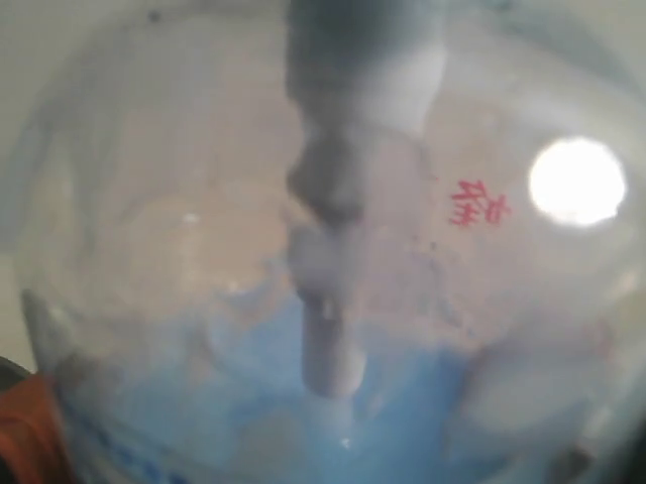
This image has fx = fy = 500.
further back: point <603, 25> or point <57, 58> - point <57, 58>
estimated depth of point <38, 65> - 406 millimetres
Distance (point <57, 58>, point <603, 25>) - 405 millimetres
